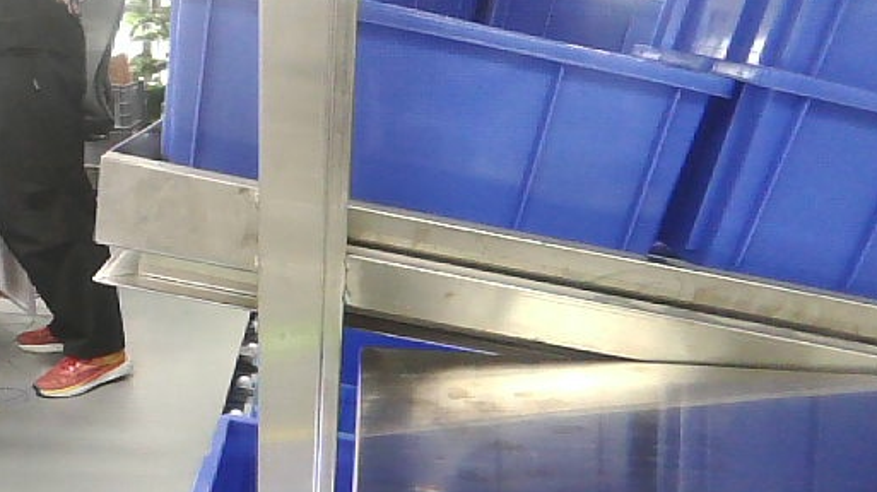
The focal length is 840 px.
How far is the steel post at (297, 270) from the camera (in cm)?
60.6
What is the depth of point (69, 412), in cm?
232.9
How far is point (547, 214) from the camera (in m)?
0.745
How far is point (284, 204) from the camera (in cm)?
59.6
